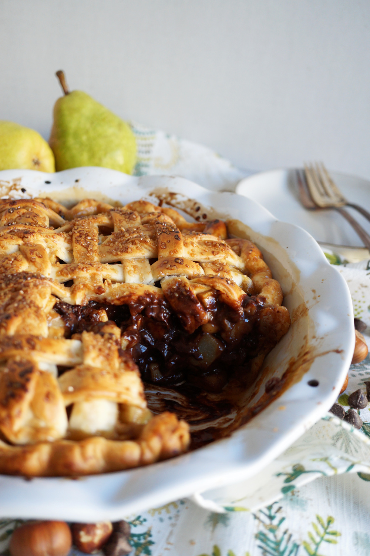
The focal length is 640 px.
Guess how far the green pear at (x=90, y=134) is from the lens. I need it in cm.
about 52.9 cm
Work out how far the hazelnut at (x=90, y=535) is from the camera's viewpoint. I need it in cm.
about 28.2 cm
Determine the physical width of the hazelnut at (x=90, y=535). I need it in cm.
about 1.8 cm
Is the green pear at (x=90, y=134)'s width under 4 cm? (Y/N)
N
